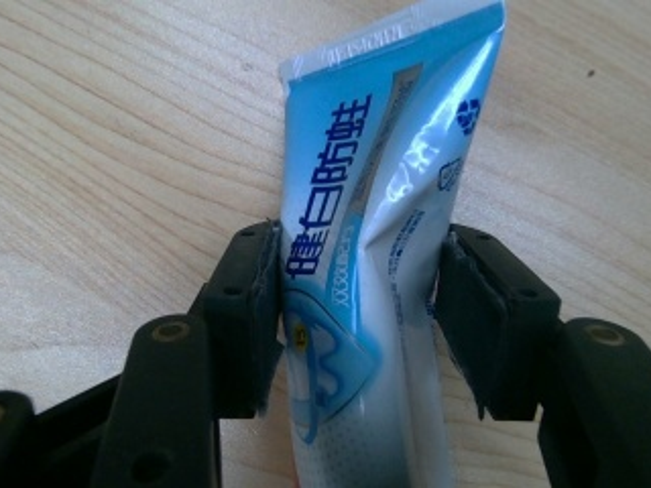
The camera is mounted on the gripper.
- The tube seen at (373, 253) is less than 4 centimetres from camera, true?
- no
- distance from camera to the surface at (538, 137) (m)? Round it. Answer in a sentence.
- The camera is separated from the surface at (538, 137) by 0.12 metres.
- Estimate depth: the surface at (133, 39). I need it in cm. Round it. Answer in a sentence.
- Looking through the camera, the surface at (133, 39) is about 12 centimetres away.
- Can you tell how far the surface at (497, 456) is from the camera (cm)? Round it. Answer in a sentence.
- The surface at (497, 456) appears at a camera distance of 12 centimetres.
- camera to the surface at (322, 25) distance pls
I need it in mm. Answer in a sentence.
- The surface at (322, 25) has a depth from the camera of 119 millimetres.
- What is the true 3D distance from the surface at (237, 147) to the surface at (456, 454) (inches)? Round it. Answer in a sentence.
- The surface at (237, 147) and the surface at (456, 454) are 4 inches apart.
